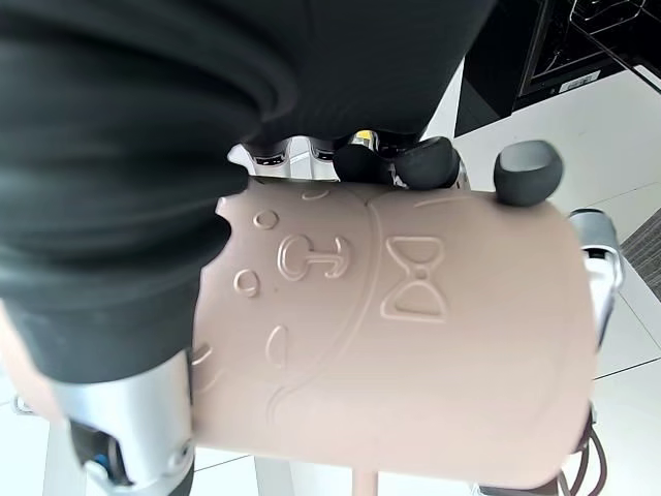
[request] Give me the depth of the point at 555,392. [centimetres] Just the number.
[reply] 8.9
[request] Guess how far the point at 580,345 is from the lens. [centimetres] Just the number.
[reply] 9.3
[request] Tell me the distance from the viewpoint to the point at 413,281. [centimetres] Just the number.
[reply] 9.7
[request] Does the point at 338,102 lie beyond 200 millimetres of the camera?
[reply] No.
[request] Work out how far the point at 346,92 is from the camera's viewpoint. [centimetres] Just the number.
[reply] 7.3
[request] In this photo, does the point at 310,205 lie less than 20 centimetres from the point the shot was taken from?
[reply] Yes.
